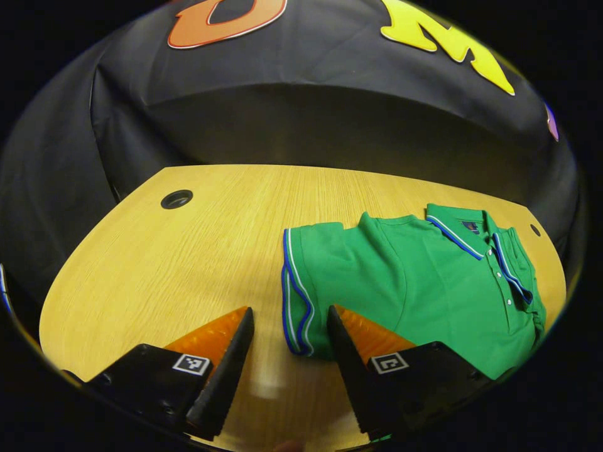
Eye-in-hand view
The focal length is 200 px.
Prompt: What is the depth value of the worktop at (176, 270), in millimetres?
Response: about 165 millimetres

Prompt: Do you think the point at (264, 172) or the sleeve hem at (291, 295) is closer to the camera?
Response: the sleeve hem at (291, 295)

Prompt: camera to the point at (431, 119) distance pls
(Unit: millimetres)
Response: about 252 millimetres

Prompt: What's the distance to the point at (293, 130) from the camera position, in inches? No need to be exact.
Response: about 12 inches

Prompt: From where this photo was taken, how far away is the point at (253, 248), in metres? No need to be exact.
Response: about 0.20 metres

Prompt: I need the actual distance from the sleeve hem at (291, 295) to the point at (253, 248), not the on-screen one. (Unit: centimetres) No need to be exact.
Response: about 7 centimetres

